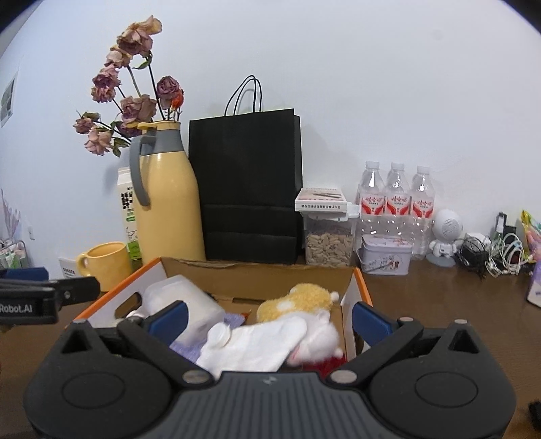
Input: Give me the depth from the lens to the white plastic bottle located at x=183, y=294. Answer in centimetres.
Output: 27.7
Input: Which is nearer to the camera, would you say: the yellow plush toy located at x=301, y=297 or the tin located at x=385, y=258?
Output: yellow plush toy
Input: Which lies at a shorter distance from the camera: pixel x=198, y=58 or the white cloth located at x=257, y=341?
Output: white cloth located at x=257, y=341
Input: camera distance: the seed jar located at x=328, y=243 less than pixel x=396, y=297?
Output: No
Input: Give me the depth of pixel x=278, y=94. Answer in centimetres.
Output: 53.6
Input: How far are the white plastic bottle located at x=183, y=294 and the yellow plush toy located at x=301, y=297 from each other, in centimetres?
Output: 14.0
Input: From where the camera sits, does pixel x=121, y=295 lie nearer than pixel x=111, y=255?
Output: Yes
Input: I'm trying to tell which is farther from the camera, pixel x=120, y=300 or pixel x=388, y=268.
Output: pixel x=388, y=268
